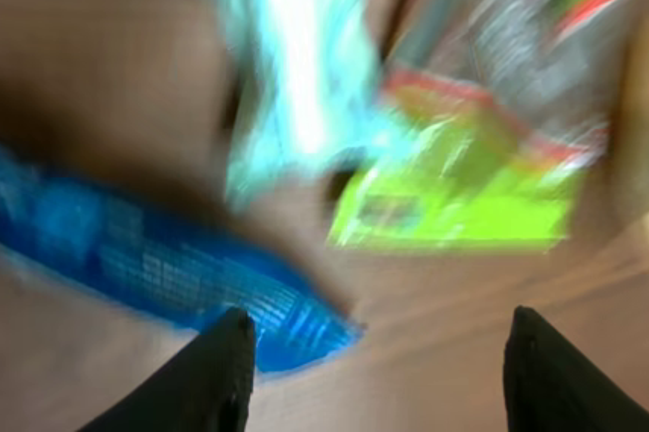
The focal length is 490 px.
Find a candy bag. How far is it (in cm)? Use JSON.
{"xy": [504, 59], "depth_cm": 20.0}
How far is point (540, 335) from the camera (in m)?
0.077
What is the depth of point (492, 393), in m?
0.077
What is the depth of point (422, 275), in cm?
28.0
